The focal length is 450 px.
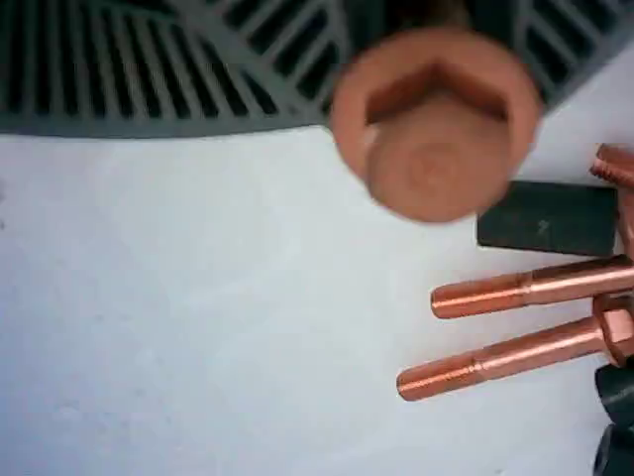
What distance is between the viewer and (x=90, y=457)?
188mm

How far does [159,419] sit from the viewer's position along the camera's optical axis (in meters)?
0.197

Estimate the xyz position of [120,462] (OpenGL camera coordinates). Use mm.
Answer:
(-83, -95, -190)

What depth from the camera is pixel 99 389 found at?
198 millimetres

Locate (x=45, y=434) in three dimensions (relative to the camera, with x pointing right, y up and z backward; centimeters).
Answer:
(-11.4, -8.3, -18.8)

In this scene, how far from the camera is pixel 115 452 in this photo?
191 mm

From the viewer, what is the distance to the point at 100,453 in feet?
0.622

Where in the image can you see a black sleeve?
(550, 219)

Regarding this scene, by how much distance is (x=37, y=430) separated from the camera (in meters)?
0.188

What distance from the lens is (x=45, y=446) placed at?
0.187m

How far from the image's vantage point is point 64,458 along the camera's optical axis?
0.613 ft
